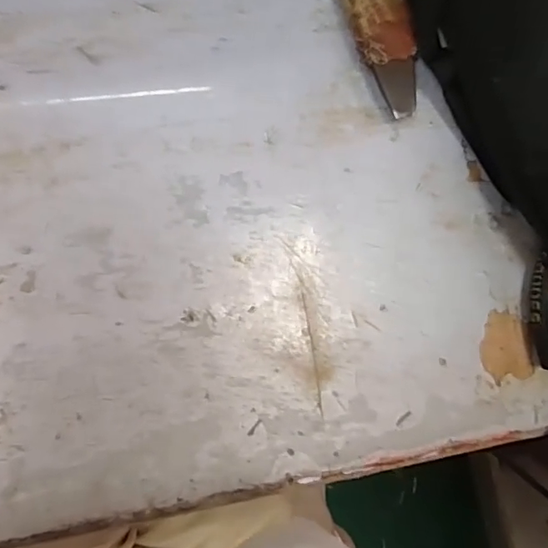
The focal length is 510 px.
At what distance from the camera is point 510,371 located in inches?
12.69

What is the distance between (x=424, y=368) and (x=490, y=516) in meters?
0.933

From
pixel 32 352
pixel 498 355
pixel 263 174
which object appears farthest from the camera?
pixel 498 355

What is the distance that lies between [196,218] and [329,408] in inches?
5.15

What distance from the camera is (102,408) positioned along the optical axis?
10.50 inches

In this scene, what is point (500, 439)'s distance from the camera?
0.318m

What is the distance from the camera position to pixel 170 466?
0.275 meters

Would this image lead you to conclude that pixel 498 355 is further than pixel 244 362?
Yes

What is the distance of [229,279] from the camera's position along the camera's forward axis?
283mm

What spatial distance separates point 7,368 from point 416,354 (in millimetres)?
225

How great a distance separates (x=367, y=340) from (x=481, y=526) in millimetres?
971

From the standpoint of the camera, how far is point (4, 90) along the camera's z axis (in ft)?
0.835

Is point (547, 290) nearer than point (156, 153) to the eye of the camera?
No

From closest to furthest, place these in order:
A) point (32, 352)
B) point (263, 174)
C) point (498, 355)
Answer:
1. point (32, 352)
2. point (263, 174)
3. point (498, 355)

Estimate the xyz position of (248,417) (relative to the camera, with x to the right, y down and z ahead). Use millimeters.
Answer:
(-15, 79, 284)

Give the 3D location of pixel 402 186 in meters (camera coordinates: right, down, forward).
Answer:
(0.075, -0.052, 0.305)

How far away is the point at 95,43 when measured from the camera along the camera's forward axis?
266 millimetres

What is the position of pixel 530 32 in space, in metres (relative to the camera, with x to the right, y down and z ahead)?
(0.136, -0.130, 0.278)

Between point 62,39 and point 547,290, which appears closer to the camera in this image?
point 62,39

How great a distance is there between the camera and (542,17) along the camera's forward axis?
0.275 metres

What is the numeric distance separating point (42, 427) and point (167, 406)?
6.4cm

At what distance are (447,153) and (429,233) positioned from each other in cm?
5.1

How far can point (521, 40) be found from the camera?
28.1 cm
